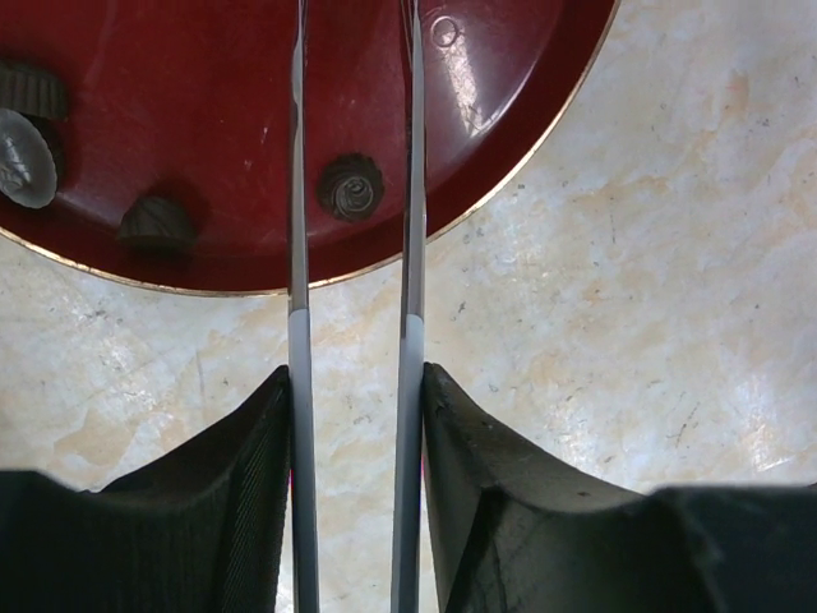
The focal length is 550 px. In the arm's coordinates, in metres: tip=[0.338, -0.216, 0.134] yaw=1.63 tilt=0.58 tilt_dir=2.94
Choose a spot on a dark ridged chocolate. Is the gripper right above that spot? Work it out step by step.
Dark ridged chocolate: pixel (351, 187)
Where the gripper would land: (323, 288)
Error right in the image ≈ 0.012 m
Error up in the image ≈ 0.041 m
Image right, in the arm's axes = (cos(yaw), sin(yaw)) = (cos(1.63), sin(1.63)) = (-0.059, 0.998)
Image up, in the arm's axes = (-sin(yaw), cos(yaw)) = (-0.998, -0.059)
Move = error right * image right + error up * image up = 0.012 * (-0.059, 0.998) + 0.041 * (-0.998, -0.059) = (-0.042, 0.010) m
New position = tip + move = (0.338, -0.216) + (-0.042, 0.010) = (0.296, -0.206) m
Distance to move = sqrt((-0.042)^2 + 0.010^2) = 0.043 m
Lined up (within 0.02 m)? 0.043 >= 0.02, so no
